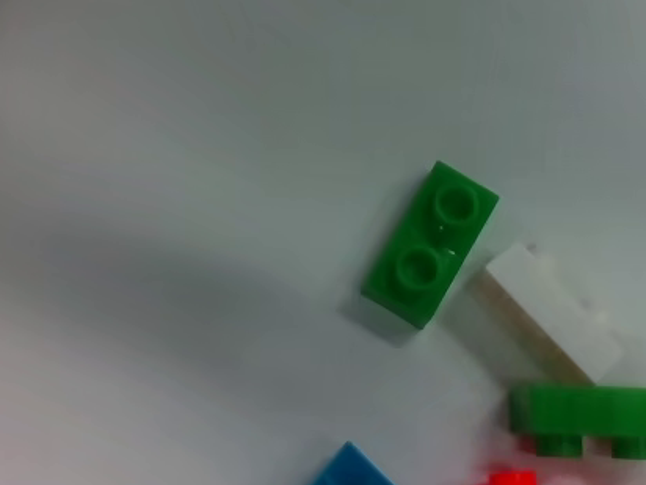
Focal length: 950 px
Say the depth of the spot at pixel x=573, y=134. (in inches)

Approximately 8.2 inches.

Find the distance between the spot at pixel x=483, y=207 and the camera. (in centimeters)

Roughly 19.5 centimeters.

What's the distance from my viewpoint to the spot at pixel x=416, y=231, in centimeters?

It's roughly 19.3 centimeters from the lens.

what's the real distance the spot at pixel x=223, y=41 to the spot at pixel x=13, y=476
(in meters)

0.097 meters or so.

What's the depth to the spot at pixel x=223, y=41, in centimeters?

It's roughly 20.6 centimeters from the lens.

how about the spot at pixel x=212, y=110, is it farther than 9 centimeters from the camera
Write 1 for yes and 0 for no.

1

